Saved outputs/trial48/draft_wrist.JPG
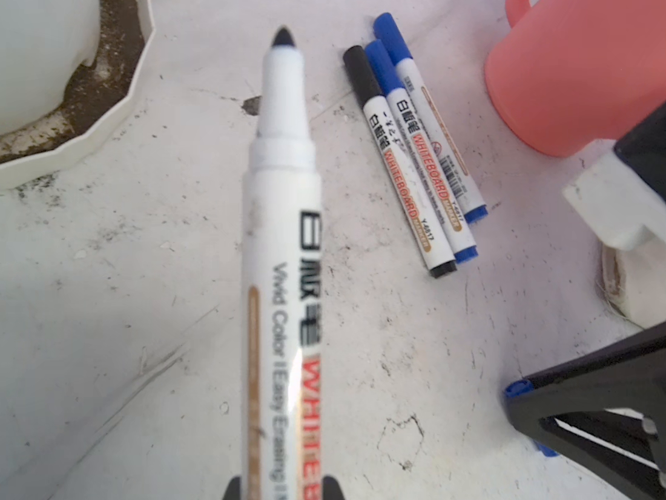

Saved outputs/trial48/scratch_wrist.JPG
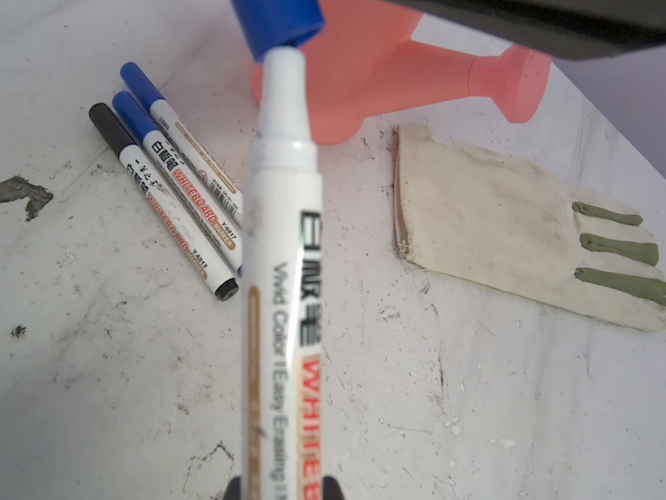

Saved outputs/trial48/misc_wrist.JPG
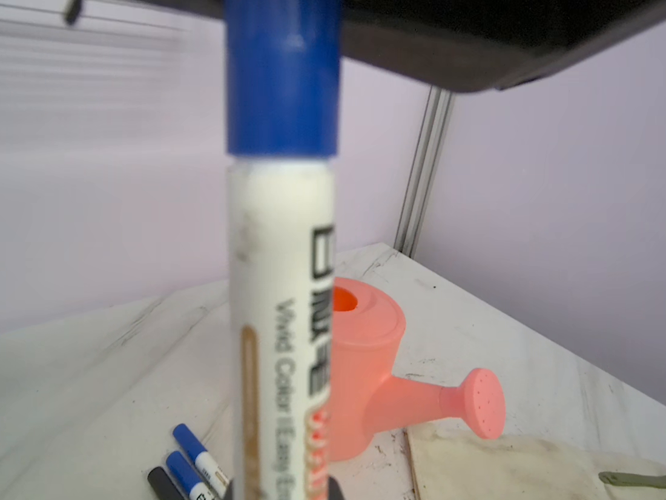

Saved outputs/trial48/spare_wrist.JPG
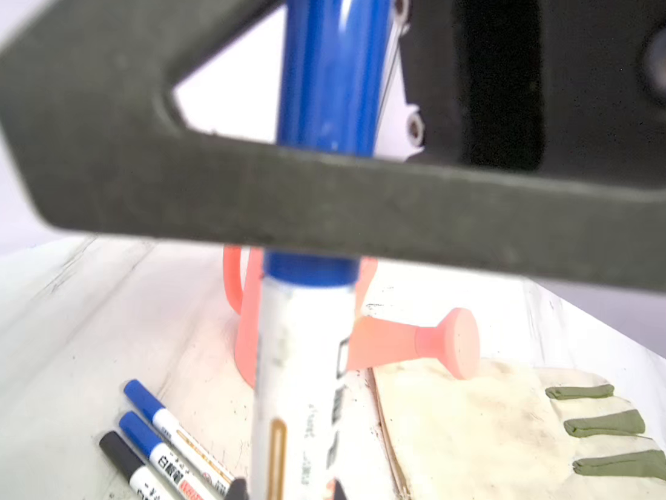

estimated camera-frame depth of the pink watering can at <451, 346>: 25 cm
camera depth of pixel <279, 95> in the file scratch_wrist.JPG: 7 cm
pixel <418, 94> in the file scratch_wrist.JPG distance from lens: 26 cm
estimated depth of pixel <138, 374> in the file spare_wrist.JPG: 31 cm
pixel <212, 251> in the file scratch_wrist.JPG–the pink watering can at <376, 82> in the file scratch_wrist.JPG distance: 15 cm
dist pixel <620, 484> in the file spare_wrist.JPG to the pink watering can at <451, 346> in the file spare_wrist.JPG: 21 cm
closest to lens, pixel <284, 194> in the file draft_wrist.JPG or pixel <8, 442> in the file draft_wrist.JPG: Pixel <284, 194> in the file draft_wrist.JPG
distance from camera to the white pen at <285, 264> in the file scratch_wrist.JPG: 6 cm
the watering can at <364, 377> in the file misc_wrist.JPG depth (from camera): 31 cm
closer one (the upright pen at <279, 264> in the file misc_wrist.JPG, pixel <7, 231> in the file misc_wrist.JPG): The upright pen at <279, 264> in the file misc_wrist.JPG
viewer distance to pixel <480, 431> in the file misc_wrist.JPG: 27 cm
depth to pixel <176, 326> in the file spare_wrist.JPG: 36 cm
